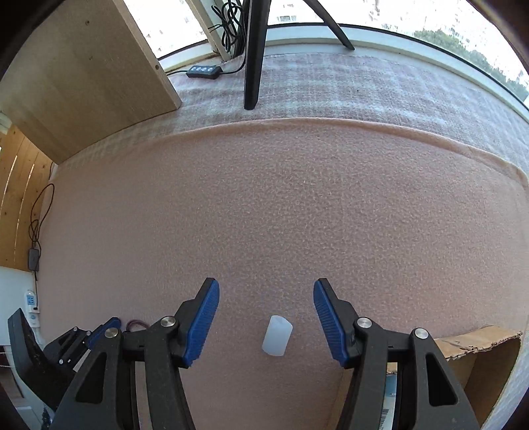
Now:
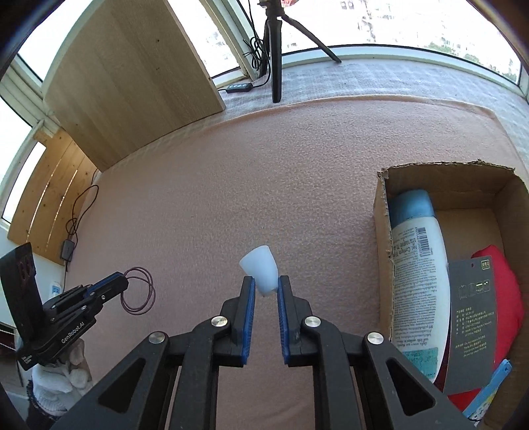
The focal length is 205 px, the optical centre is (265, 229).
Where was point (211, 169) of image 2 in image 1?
[154, 220]
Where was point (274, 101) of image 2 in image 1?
[247, 106]
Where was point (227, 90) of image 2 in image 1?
[188, 73]
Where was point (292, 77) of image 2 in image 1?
[280, 64]
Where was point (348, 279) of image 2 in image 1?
[303, 398]
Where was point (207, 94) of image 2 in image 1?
[155, 88]
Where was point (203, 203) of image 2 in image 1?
[148, 272]
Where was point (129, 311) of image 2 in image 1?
hidden
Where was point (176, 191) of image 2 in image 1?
[119, 239]
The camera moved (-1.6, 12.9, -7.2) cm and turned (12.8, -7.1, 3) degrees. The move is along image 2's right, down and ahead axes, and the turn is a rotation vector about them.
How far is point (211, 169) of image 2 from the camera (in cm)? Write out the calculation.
Match in image 1: (154, 220)
Lens distortion: too large to triangulate
Estimated depth ≈ 28.2 cm
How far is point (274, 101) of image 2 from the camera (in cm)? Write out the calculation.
Match in image 1: (247, 106)
Lens distortion: too large to triangulate
Estimated depth ≈ 29.8 cm
